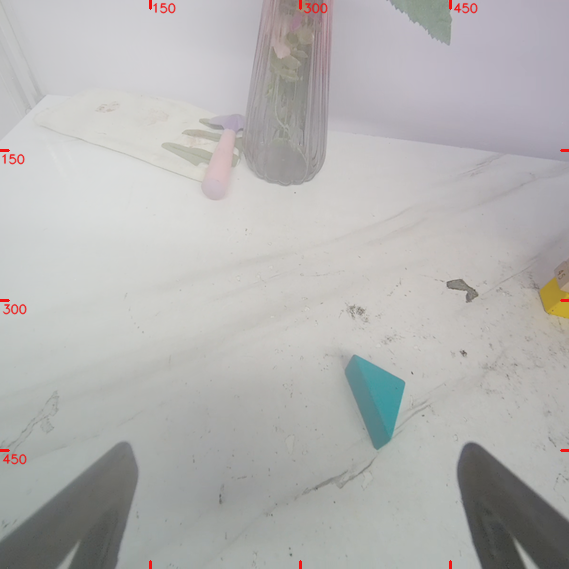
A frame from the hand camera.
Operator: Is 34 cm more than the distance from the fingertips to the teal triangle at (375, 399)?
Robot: yes
